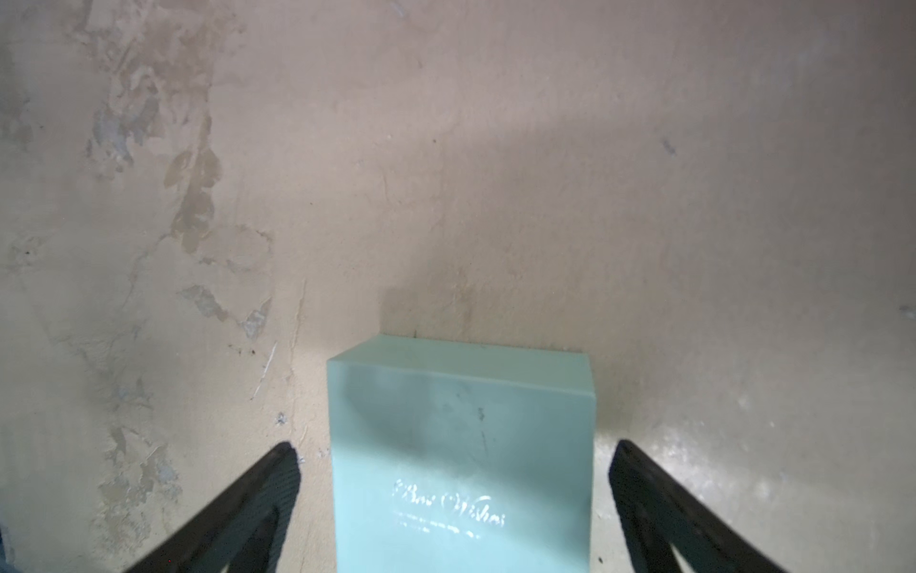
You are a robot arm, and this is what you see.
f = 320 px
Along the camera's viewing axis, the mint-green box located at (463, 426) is 0.094 m out.
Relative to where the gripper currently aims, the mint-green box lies 0.002 m to the right and 0.011 m up.
